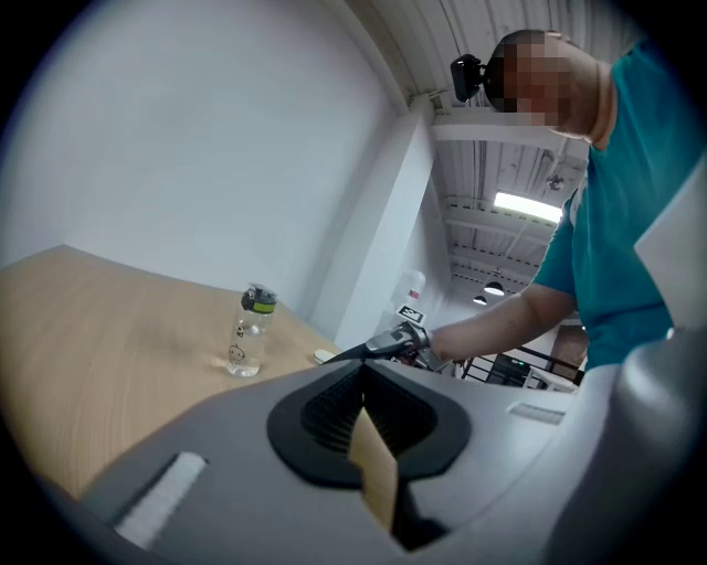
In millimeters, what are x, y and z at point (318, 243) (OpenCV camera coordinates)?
(-203, -221, 900)

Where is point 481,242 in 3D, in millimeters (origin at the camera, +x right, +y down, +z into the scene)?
(2738, -889, 3079)

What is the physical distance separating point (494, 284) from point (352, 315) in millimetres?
3576

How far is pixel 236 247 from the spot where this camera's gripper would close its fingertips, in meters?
0.712

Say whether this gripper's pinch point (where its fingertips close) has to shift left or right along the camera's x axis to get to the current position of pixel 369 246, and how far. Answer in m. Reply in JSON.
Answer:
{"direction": "right", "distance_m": 0.071}

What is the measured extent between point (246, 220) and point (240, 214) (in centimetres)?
3.5

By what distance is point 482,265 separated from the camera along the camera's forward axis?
365.0cm

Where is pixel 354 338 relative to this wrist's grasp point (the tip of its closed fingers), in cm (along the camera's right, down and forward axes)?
(-1.6, 31.1, 95.2)

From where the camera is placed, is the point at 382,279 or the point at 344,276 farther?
the point at 382,279

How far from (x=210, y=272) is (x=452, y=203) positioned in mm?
3082

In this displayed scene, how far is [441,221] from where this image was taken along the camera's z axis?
2.400 m

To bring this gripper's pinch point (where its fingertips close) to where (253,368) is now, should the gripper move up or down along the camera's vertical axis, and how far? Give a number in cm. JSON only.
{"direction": "down", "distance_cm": 10.4}

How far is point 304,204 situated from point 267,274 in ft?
1.253

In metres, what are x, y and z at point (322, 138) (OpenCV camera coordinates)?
(-0.168, -0.731, 0.678)

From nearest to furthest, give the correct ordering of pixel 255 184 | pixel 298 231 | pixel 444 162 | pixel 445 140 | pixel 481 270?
pixel 255 184
pixel 298 231
pixel 445 140
pixel 444 162
pixel 481 270

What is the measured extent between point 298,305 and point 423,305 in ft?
9.109

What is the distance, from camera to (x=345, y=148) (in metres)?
0.800

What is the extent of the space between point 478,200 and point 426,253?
43.74 inches

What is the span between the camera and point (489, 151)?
118.4 cm

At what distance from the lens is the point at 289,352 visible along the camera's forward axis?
416 millimetres

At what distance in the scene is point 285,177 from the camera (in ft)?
2.087

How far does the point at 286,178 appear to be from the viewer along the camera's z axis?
0.642m

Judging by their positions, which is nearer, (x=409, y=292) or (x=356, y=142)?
(x=356, y=142)

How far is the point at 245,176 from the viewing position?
51.5 cm

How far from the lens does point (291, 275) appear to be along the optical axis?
0.832 m

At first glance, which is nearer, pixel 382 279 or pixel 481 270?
pixel 382 279

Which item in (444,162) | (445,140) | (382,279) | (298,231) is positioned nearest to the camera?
(298,231)
